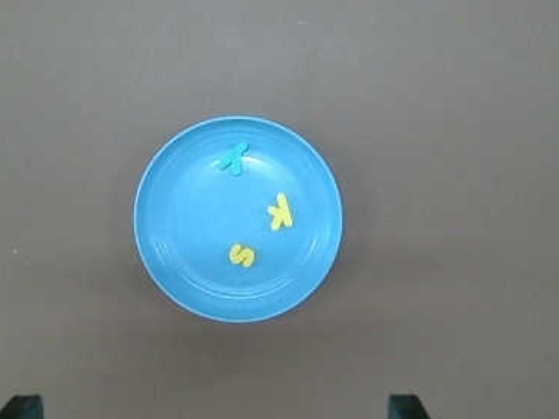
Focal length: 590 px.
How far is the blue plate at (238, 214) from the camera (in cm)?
55.9
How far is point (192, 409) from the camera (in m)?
0.59
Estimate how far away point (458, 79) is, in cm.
56.7
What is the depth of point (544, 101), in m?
0.57
